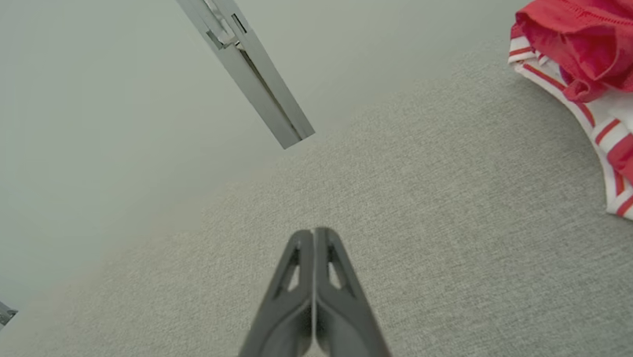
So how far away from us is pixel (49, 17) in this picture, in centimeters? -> Roughly 65.2 centimeters from the viewpoint.
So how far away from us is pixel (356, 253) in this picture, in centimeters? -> Roughly 25.1 centimeters from the viewpoint.
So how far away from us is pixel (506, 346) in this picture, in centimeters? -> Roughly 16.7 centimeters from the viewpoint.
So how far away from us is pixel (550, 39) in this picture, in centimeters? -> Roughly 23.1 centimeters from the viewpoint.
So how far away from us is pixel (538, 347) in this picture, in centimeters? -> Roughly 16.1 centimeters from the viewpoint.
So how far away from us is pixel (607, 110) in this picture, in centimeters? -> Roughly 20.3 centimeters from the viewpoint.
